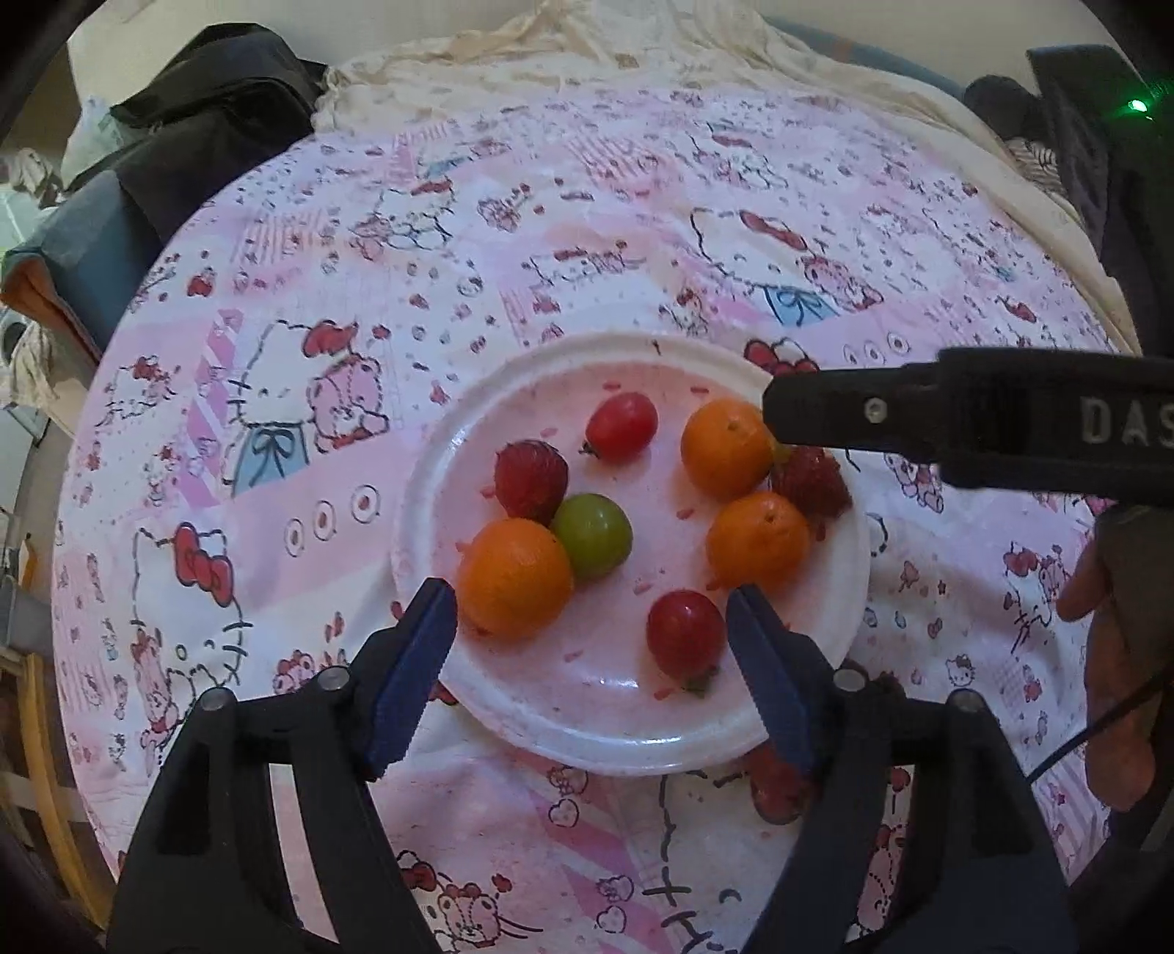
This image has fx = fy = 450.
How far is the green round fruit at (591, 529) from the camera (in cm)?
17.5
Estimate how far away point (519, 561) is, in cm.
15.1
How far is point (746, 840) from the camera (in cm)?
12.3
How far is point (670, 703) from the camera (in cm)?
15.3
